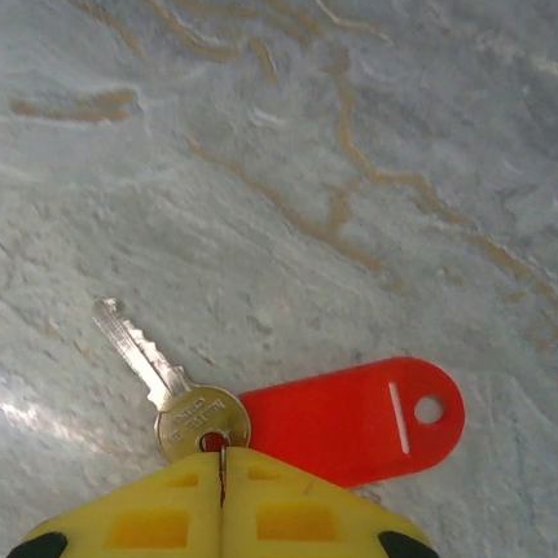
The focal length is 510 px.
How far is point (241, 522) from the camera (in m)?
0.067
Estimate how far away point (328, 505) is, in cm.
7.1
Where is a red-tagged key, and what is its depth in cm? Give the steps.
Pixel: (386, 418)
Endpoints: (343, 370), (370, 482)
Apparent span = sqrt((370 - 343)^2 + (482 - 370)^2) = 115 px
Actual span ≈ 2.2 cm
Distance = focal length * actual span / apparent span = 510 * 2.2 / 115 = 9.8 cm
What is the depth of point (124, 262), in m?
0.096
